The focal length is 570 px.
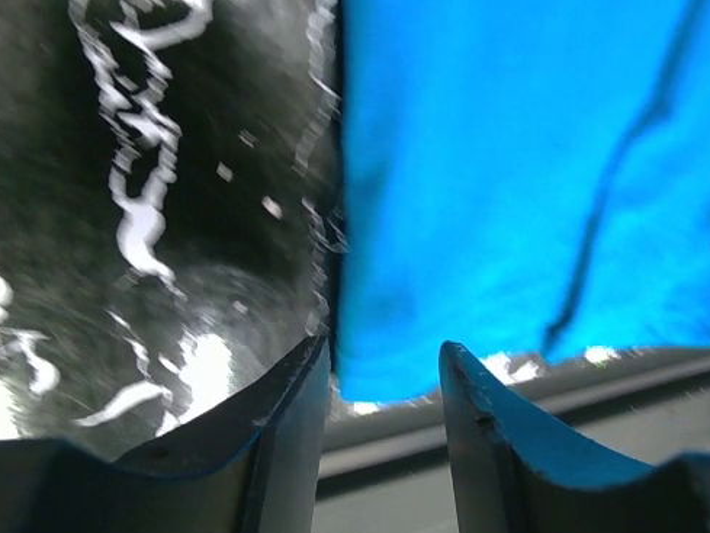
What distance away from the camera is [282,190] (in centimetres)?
14.0

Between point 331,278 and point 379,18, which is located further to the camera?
point 331,278

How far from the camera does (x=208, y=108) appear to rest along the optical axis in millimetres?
123

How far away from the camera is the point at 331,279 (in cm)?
16.1

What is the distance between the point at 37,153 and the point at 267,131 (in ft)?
0.152

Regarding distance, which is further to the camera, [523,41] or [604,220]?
[604,220]

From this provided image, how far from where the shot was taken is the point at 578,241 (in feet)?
0.604

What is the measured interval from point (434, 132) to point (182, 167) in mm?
60

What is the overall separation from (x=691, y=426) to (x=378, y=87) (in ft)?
1.007

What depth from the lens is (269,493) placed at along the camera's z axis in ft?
0.264

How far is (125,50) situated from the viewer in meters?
0.112

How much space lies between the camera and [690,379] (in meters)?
0.294

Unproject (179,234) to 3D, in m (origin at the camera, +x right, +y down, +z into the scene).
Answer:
(-0.041, -0.007, 0.136)

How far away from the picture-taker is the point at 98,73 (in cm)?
11.2

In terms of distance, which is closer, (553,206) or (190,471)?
(190,471)

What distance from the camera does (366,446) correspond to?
0.217 m

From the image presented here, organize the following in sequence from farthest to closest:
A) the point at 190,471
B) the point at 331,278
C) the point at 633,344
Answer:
1. the point at 633,344
2. the point at 331,278
3. the point at 190,471

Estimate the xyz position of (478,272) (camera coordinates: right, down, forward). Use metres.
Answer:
(0.038, 0.002, 0.172)

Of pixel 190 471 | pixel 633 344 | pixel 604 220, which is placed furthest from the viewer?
pixel 633 344

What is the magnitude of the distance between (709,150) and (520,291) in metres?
0.081

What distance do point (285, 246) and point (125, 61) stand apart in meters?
0.056

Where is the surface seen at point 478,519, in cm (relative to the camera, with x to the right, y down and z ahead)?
(2.0, 4.2, 9.1)

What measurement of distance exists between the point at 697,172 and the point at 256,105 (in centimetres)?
15.2
